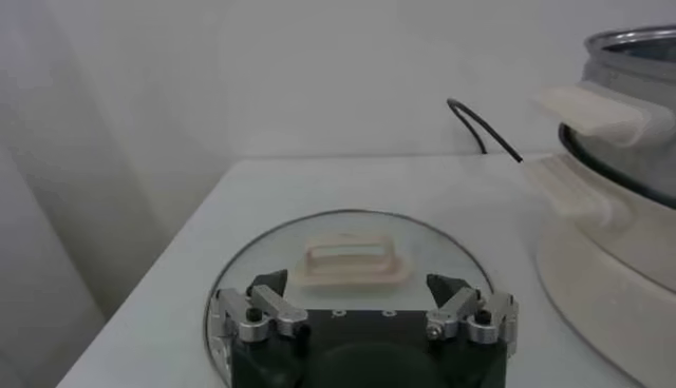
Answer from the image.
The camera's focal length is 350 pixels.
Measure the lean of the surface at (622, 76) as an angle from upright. 1°
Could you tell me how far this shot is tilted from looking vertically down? 59°
